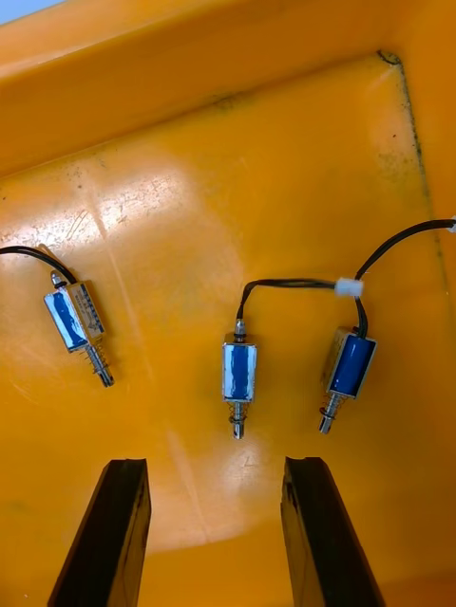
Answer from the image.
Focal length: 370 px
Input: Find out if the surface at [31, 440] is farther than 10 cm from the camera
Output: Yep
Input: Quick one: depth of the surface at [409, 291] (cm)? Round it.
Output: 18
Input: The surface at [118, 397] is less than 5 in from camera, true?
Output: Nope
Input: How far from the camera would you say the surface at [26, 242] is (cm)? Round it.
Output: 18
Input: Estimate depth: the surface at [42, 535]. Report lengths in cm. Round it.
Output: 21
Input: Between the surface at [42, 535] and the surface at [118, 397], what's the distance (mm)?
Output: 97
